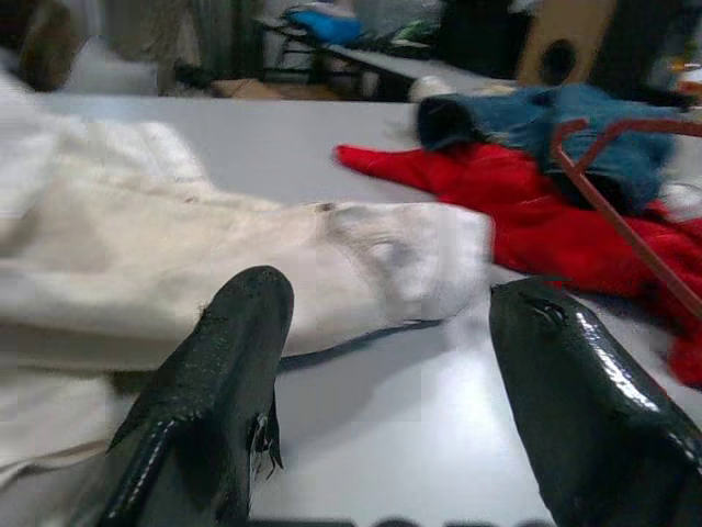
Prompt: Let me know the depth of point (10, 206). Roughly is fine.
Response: Approximately 152 millimetres.

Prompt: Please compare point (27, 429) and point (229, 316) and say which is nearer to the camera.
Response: Point (229, 316).

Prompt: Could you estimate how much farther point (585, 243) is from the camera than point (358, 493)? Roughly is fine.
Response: Approximately 146 millimetres.

